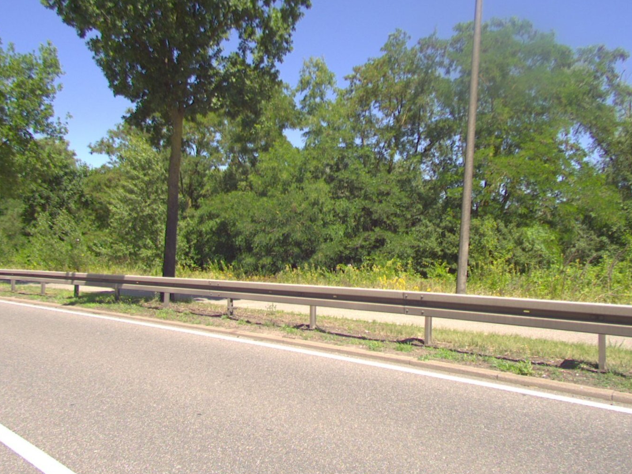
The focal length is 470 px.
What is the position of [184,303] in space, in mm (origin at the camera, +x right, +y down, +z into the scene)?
(-3176, 1569, 11238)

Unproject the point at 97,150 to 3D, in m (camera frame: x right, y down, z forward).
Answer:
(-13.82, -5.30, 29.18)

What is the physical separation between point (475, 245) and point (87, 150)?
79.6 feet

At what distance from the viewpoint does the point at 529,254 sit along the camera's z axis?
55.4ft

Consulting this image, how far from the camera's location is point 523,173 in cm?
1722

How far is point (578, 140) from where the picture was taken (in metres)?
22.4

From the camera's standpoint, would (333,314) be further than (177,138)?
No

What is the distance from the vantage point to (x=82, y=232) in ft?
97.4

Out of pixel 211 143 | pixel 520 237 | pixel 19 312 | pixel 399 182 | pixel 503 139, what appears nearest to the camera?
pixel 19 312

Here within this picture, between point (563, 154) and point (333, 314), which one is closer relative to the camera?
point (333, 314)

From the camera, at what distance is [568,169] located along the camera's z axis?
64.0ft

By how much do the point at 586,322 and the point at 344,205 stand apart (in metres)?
16.5

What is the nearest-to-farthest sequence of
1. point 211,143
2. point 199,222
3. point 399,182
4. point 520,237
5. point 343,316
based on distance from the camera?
point 343,316
point 520,237
point 399,182
point 199,222
point 211,143

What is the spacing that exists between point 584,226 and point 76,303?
71.0ft

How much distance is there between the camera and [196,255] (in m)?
27.6

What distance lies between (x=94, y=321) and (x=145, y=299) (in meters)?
2.66

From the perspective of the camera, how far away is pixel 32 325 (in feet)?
28.3

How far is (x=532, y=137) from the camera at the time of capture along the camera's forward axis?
750 inches

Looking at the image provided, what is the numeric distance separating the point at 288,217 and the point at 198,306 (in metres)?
9.16

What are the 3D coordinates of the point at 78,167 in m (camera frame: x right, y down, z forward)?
(-22.93, -6.47, 44.41)

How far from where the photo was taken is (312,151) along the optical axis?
81.5 feet

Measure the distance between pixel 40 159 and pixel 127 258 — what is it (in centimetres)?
733
